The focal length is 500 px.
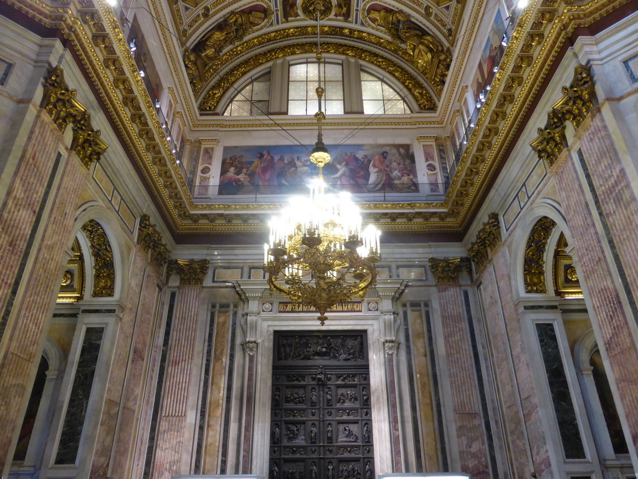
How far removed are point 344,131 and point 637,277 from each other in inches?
299

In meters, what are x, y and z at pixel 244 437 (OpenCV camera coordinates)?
(-1.26, 3.34, 8.52)

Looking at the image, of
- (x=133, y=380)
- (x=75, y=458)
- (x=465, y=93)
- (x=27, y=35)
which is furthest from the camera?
(x=465, y=93)

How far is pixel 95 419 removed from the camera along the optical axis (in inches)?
273

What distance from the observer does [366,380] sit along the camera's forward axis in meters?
9.17

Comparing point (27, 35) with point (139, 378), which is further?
point (139, 378)

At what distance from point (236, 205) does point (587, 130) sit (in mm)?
6317

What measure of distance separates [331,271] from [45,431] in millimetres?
5517

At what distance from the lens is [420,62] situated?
12008 mm

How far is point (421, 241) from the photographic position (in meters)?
10.1

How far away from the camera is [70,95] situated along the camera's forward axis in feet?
18.8

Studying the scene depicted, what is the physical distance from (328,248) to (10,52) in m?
4.01

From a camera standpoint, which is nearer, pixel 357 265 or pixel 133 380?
pixel 357 265

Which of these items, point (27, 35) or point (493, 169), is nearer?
point (27, 35)

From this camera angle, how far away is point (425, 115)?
11305 mm

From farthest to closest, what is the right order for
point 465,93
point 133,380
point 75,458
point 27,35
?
point 465,93 > point 133,380 > point 75,458 > point 27,35

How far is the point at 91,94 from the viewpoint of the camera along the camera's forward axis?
21.1ft

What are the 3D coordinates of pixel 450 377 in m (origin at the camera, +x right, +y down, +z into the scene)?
(2.29, 2.40, 8.82)

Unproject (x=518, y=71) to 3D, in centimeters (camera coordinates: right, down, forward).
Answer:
(259, -218, 655)

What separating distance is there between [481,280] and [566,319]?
1.57 metres

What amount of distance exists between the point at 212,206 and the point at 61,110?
4356 mm

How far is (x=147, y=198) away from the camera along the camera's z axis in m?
8.63

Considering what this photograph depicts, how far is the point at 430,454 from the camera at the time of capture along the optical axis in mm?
8344
